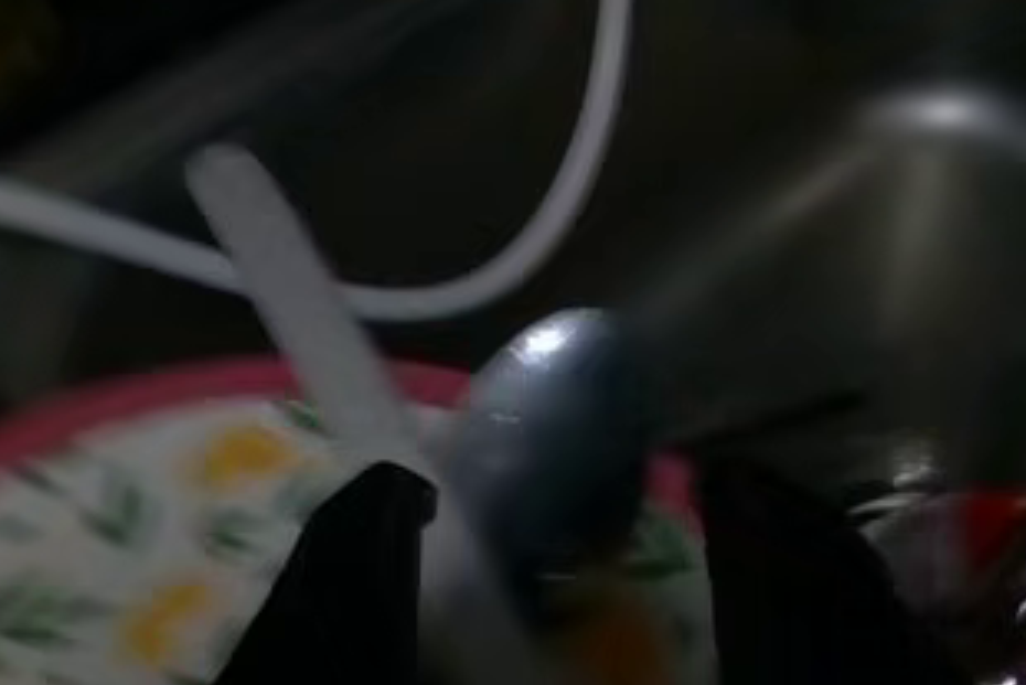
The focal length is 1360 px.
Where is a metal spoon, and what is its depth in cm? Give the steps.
Position in the image: (541, 428)
Endpoints: (507, 345), (614, 551)
Size in pixels = √((614 - 507)² + (551 - 345)²) = 232 px
Real size ≈ 4.2 cm
Depth = focal length × real size / size in pixels = 1360 × 4.2 / 232 = 24.6 cm
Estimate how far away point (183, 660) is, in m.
0.235
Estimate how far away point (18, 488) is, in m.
0.258
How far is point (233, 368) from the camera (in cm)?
27.0
